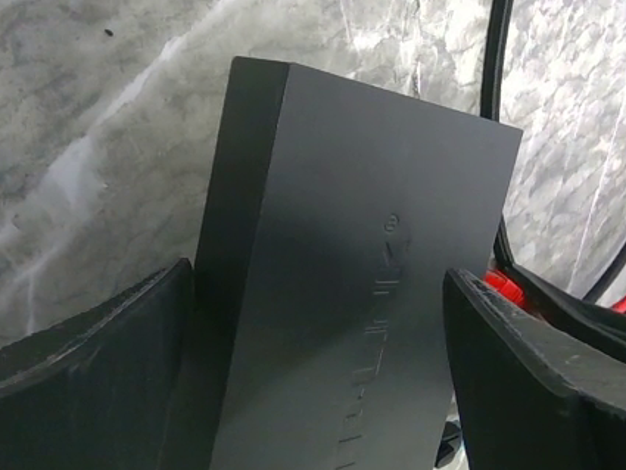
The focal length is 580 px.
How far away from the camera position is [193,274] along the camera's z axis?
0.15 m

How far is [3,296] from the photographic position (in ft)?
0.43

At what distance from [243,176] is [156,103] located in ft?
0.09

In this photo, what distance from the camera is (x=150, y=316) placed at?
0.12m

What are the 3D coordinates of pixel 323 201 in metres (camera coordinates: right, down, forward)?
(0.003, -0.008, 0.143)

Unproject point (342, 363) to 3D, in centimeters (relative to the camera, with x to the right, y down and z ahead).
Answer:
(0.9, 3.6, 16.5)

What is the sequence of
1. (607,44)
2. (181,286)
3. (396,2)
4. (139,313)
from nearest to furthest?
(139,313) < (181,286) < (396,2) < (607,44)

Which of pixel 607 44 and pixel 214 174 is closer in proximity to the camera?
pixel 214 174

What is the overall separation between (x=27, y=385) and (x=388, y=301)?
11.1cm

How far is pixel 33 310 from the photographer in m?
0.14

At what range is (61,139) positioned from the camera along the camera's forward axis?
0.13m

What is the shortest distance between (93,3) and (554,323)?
0.603 ft

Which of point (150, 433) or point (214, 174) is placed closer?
point (150, 433)

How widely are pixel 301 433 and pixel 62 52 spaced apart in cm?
11.3

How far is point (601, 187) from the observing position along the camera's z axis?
292 mm

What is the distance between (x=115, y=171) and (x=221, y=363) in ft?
0.17

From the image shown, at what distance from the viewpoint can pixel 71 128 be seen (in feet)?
0.42

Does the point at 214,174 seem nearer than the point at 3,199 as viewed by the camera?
No

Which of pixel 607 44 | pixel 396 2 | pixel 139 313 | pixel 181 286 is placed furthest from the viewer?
pixel 607 44

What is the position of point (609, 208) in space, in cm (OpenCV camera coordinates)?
(16.1, -1.4, 30.4)

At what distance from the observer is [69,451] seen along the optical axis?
86 mm

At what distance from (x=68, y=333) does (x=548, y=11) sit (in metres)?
0.21

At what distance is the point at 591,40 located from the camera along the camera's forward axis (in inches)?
9.73
